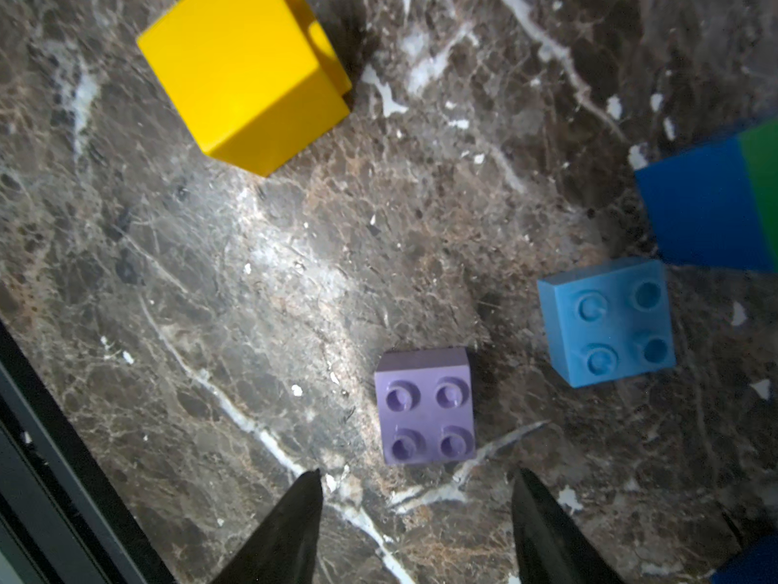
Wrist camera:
Question: For a narrow frame that holds only half the photo, left or right, which half should go in so the light-blue brick near (605, 305) is excluded?
Answer: left

Question: If the arm on the image's right takes whichever of the two is further right, which does it take, the lilac brick near (423, 380) or the light-blue brick near (605, 305)?
Answer: the light-blue brick

Question: To drag the large yellow plastic brick near (245, 63) away from the lilac brick near (423, 380), should I pull it leftward in the picture?
Answer: yes

Question: Using the usual image convention with the origin at the top-left corner, which has a smaller row index: the lilac brick near (423, 380) or the large yellow plastic brick near (245, 63)?
Answer: the large yellow plastic brick

Question: From the camera's view, which side of the large yellow plastic brick near (245, 63), right or left, is farther from the gripper?
Answer: left

